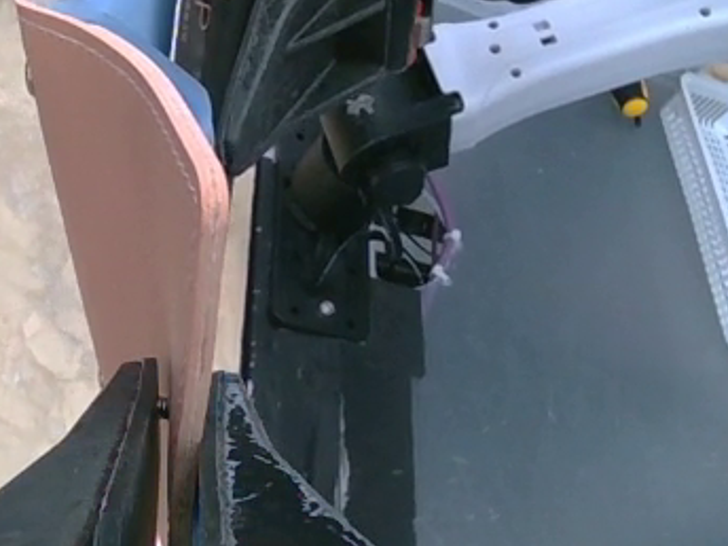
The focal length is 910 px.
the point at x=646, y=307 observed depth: 758 mm
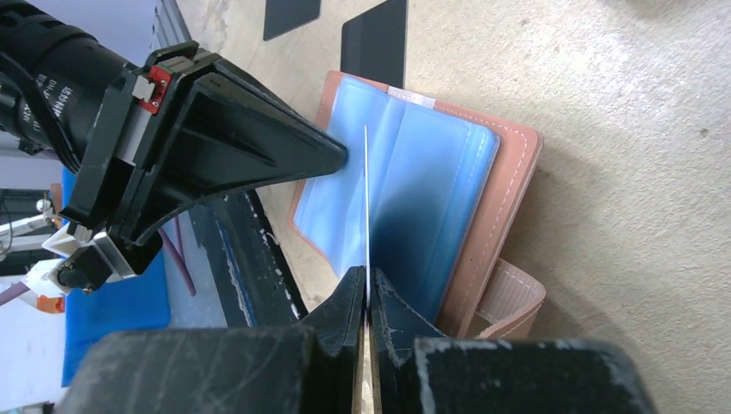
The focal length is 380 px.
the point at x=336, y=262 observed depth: 206 mm
